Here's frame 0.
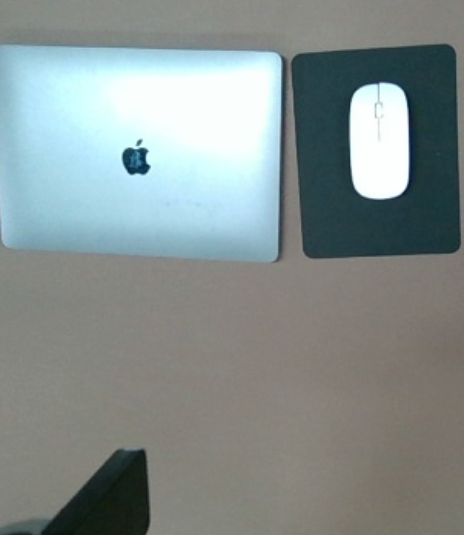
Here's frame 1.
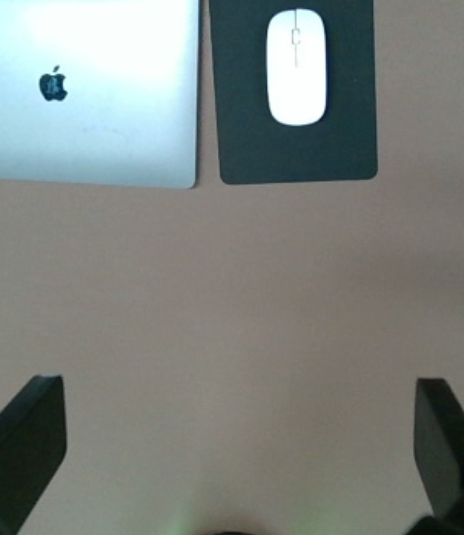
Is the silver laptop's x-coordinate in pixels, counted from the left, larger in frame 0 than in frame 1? Yes
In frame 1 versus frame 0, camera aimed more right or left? Right
